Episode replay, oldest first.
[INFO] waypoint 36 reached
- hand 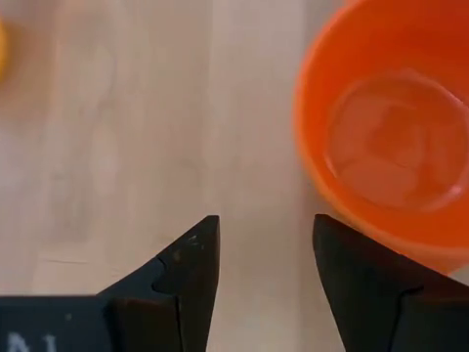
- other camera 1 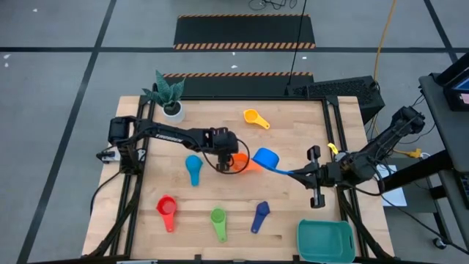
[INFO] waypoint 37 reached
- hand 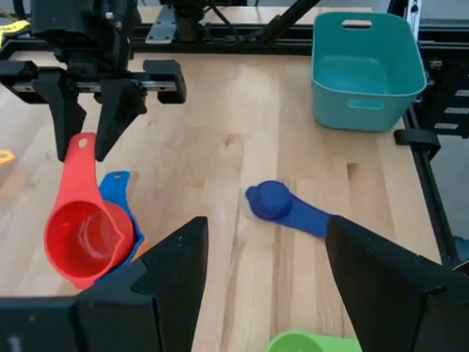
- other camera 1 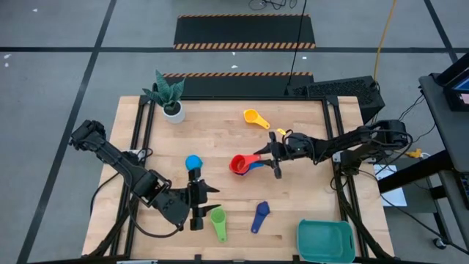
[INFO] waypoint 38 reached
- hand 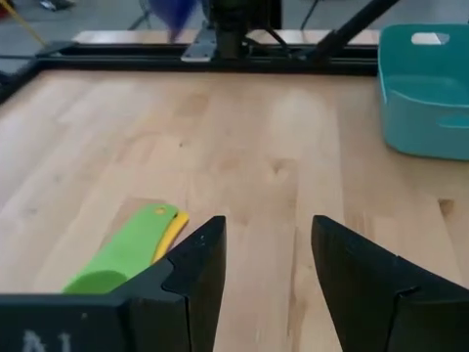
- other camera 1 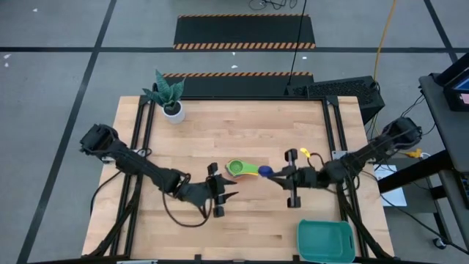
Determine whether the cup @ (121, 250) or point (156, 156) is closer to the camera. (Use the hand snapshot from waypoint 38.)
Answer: the cup @ (121, 250)
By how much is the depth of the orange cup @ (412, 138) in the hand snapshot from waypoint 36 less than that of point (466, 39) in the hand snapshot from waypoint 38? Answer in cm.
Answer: 28.6 centimeters
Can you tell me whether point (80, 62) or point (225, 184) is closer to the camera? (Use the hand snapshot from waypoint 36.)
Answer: point (225, 184)
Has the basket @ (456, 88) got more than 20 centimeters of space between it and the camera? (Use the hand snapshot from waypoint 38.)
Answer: yes
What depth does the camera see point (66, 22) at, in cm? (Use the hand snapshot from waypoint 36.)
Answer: about 18.1 centimeters
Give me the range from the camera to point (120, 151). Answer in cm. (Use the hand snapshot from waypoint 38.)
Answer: about 41.4 centimeters
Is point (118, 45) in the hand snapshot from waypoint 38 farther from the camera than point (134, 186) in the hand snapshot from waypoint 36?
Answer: yes
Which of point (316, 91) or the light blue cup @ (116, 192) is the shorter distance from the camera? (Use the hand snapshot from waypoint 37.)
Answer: the light blue cup @ (116, 192)
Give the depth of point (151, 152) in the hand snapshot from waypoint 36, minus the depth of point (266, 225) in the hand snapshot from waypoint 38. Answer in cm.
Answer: -15.3 centimeters
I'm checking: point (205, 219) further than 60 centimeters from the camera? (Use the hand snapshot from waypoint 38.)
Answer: no
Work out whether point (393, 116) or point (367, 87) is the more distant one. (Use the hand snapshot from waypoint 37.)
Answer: point (367, 87)
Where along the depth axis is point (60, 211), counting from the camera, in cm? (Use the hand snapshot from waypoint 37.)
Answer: about 29.0 centimeters
